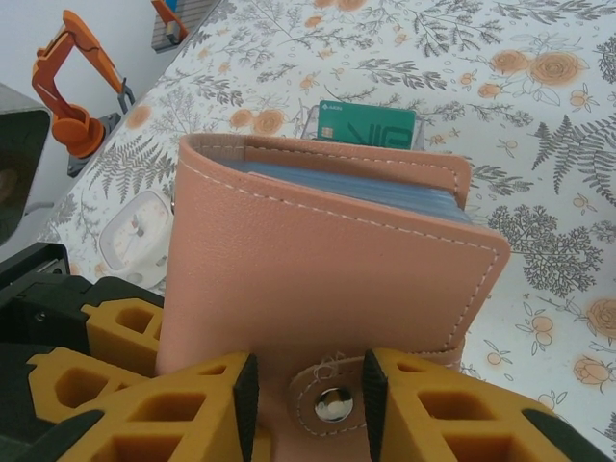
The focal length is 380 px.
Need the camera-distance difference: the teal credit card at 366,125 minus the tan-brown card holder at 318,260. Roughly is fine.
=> about 0.24 m
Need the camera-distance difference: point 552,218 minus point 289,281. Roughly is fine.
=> about 0.22 m
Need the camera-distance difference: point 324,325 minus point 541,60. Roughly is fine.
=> about -0.27 m
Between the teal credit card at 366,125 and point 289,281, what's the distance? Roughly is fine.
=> about 0.26 m
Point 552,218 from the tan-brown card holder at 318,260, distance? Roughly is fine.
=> about 0.29 m
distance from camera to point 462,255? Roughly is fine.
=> about 0.08 m
